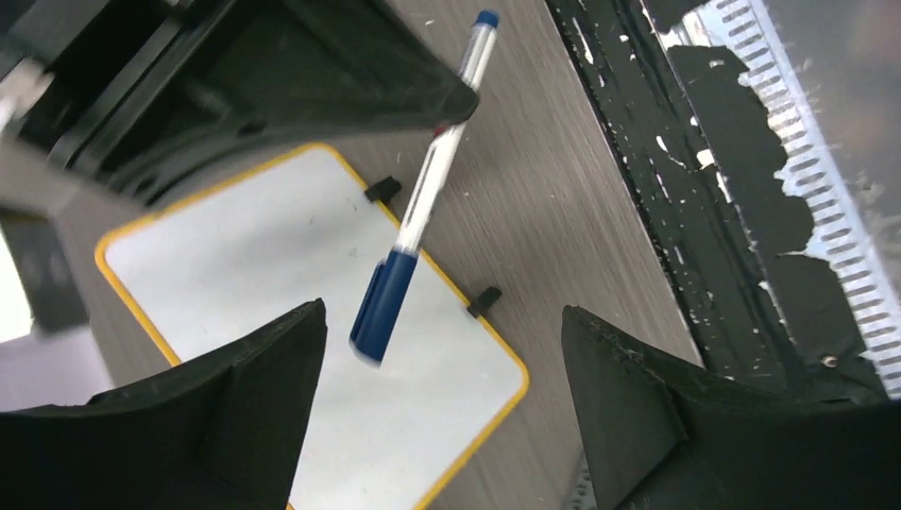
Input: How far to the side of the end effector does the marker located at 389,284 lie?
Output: left: 1.9 centimetres
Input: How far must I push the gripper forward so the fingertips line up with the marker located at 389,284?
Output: 1.7 centimetres
